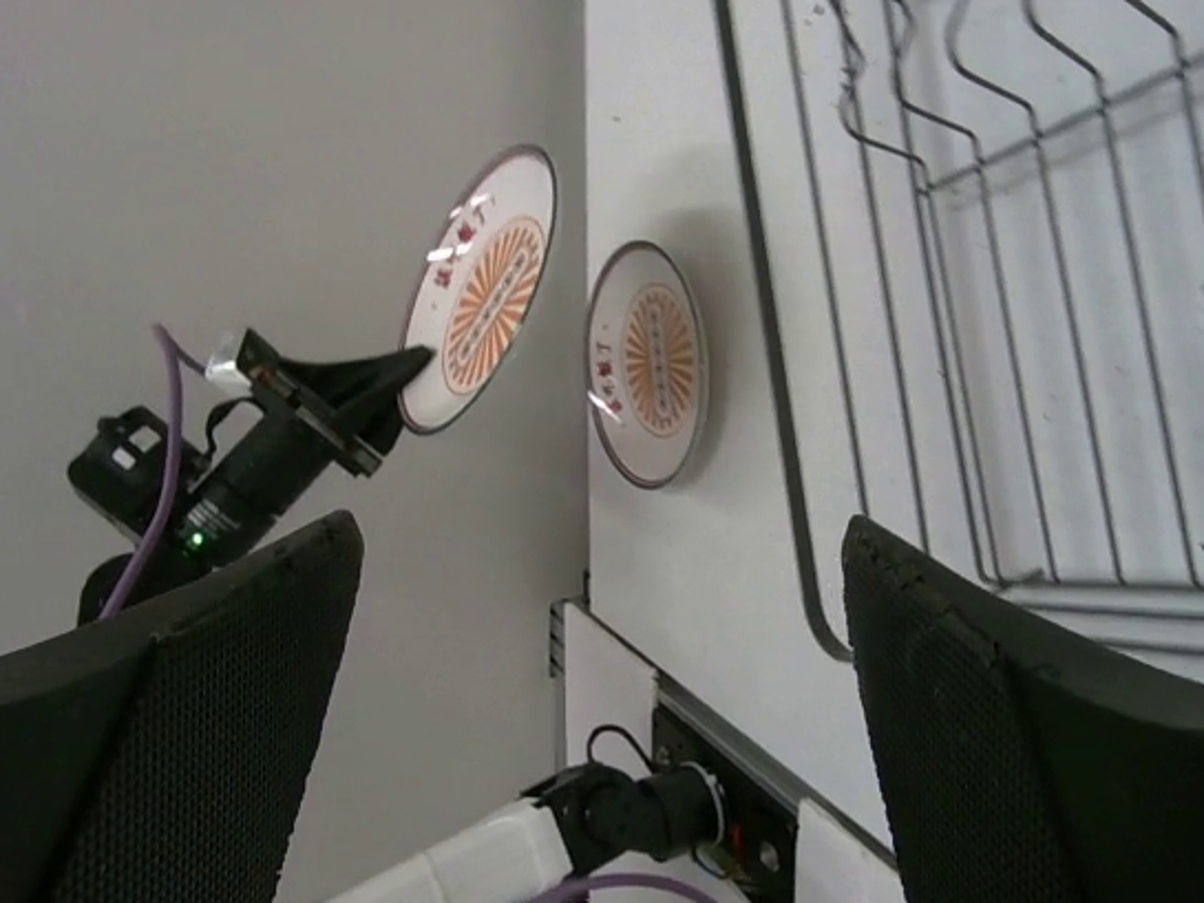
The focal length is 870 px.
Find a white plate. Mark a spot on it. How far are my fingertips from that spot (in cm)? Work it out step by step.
Where the fingertips would meet: pixel (600, 531), depth ≈ 14.9 cm
White plate: pixel (482, 277), depth ≈ 57.9 cm
Forward = object depth − fingertip depth = 57.9 − 14.9 = 43.0 cm
Right of the fingertips ≈ -9.7 cm
Down from the fingertips ≈ -12.2 cm
Distance = √(forward² + right² + down²) = √(43.0² + (-9.7)² + (-12.2)²) = 45.7 cm
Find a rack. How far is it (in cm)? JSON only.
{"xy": [1094, 80], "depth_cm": 36.1}
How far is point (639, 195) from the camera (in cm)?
71.7
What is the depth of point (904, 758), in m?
0.114
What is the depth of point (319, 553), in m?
0.128
